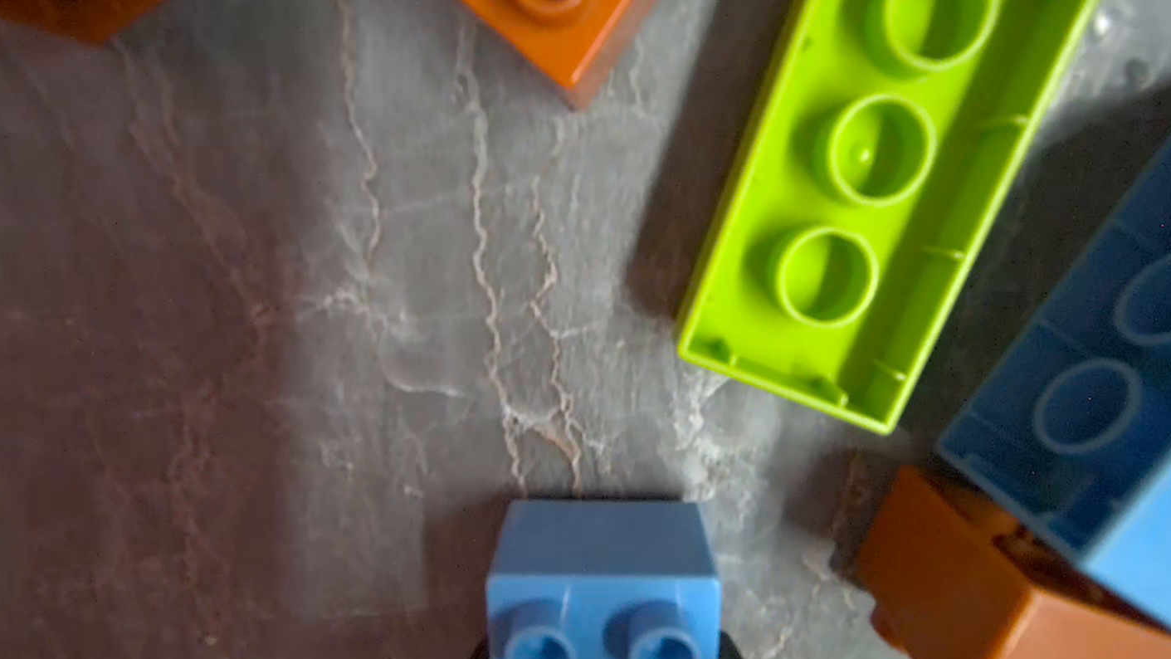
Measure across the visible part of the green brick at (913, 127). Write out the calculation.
Real size ≈ 3.2 cm
Edges: (775, 62), (1013, 175)
Size in pixels = √((1013 − 775)² + (175 − 62)²) = 263 px
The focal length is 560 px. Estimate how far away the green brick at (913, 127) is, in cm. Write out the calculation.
Distance = focal length × real size ÷ size in pixels = 560 × 3.2 ÷ 263 = 6.8 cm
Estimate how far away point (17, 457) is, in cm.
9.9
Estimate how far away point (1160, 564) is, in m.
0.062
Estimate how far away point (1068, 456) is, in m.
0.074
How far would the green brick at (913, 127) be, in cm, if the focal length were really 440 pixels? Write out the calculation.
Distance = focal length × real size ÷ size in pixels = 440 × 3.2 ÷ 263 = 5.4 cm
